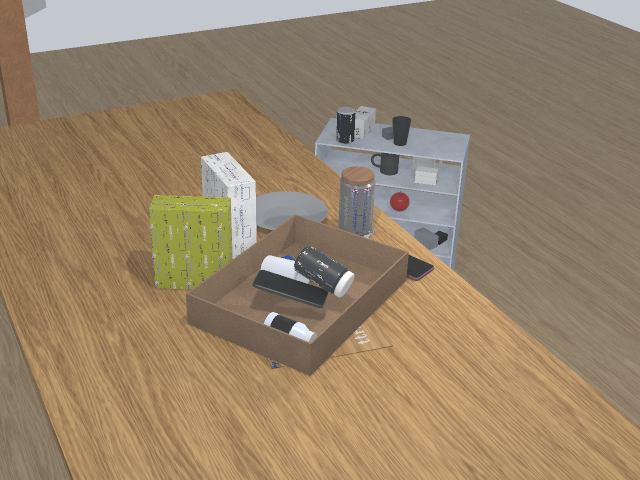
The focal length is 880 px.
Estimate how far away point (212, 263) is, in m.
1.882
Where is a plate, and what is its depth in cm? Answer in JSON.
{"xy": [286, 206], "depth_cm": 224.7}
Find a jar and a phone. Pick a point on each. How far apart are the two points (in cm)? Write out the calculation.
Jar: at (323, 271), depth ≈ 180.9 cm
Phone: at (290, 288), depth ≈ 182.8 cm
Difference in the image plane ≈ 7.8 cm
Depth difference = 182.8 - 180.9 = 1.9 cm
Total distance = sqrt(difference in the image plane^2 + depth difference^2) = sqrt(7.8^2 + 1.9^2) = 8.0 cm
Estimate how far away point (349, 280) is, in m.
1.814
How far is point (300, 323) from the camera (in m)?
1.740
